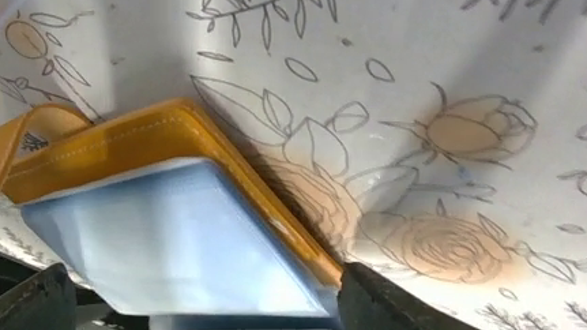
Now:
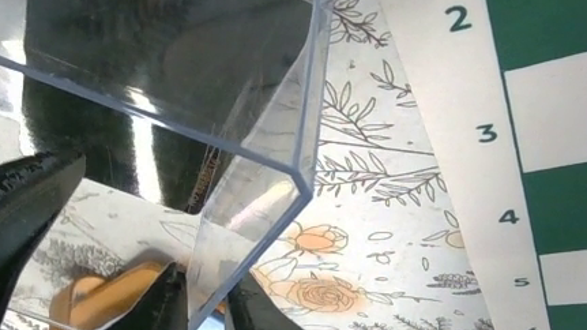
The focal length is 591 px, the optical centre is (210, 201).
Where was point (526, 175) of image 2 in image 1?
out of view
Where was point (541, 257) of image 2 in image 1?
out of view
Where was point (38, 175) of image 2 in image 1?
moved
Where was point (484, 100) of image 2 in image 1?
out of view
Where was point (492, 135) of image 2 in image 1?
out of view
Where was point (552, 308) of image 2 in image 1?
out of view
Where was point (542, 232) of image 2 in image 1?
out of view
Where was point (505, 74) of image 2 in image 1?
out of view
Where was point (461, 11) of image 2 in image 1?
out of view
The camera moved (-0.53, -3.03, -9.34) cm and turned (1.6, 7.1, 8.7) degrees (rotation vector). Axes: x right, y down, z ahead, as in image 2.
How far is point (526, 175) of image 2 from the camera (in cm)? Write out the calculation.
In image 1: out of view, so can't triangulate
Depth ≈ 16.3 cm
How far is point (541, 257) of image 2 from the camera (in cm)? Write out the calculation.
In image 1: out of view, so can't triangulate
Depth ≈ 18.9 cm
